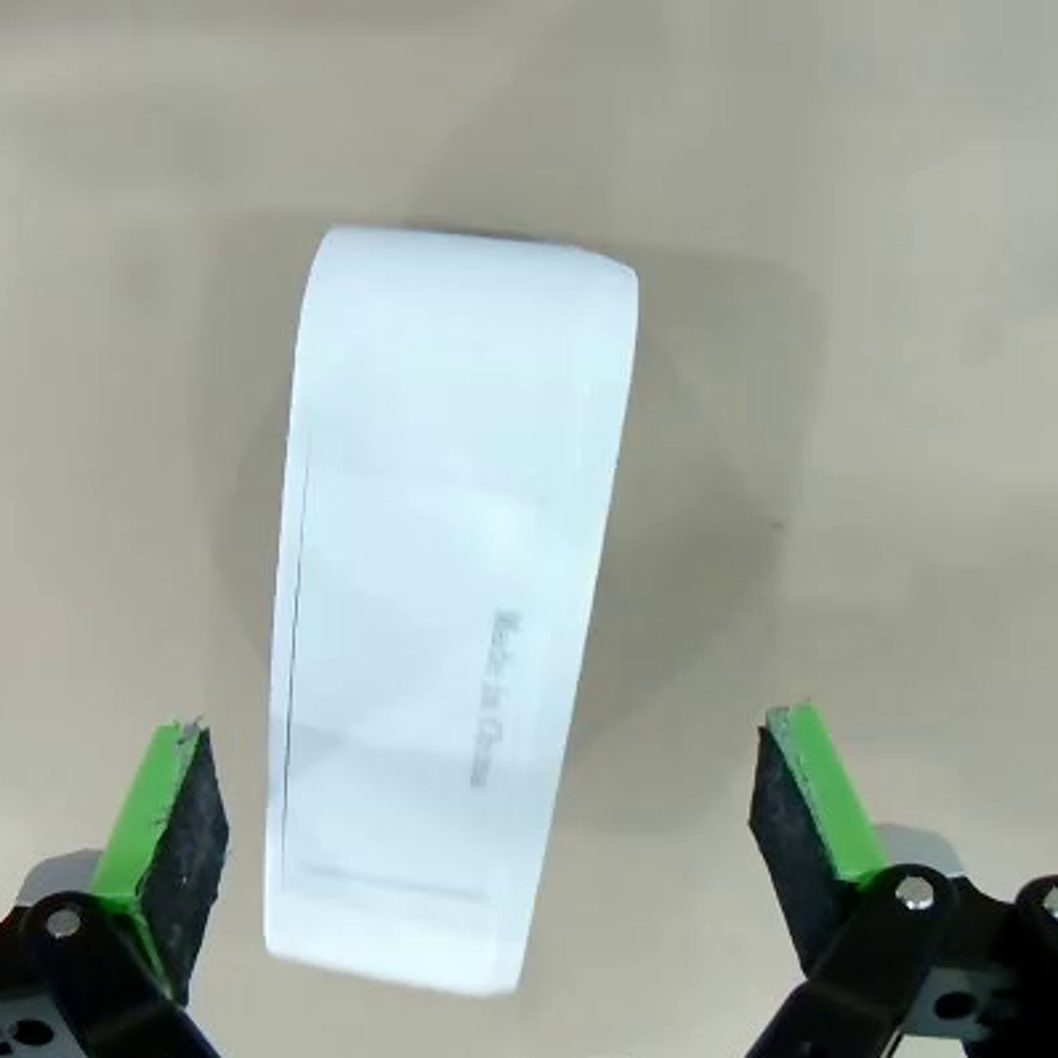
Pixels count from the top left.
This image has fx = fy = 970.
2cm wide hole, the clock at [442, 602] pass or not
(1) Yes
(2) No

(2)

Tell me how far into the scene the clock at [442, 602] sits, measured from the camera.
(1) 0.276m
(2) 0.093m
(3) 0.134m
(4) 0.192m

(3)

